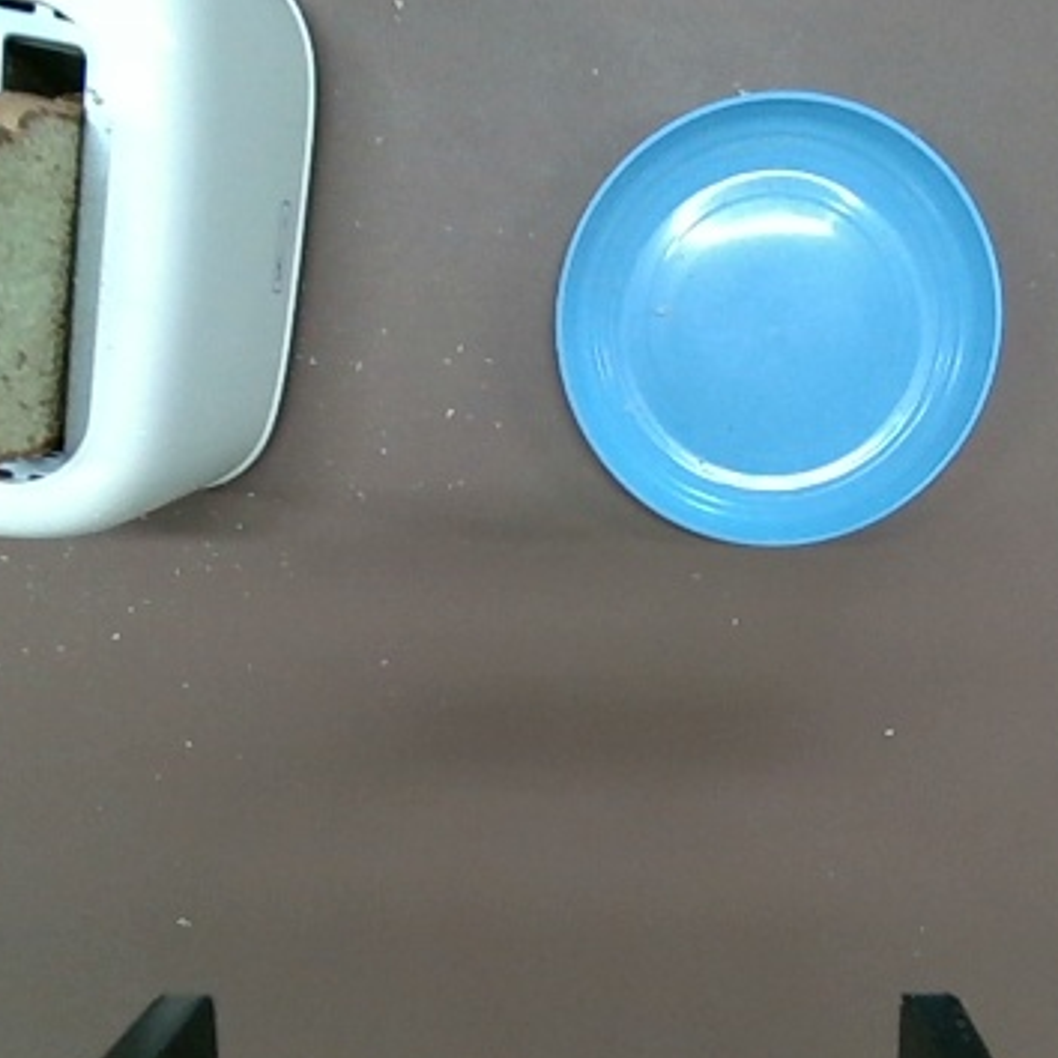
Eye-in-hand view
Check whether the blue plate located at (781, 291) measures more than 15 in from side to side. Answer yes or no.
no
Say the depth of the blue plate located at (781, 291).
The depth is 0.527 m.
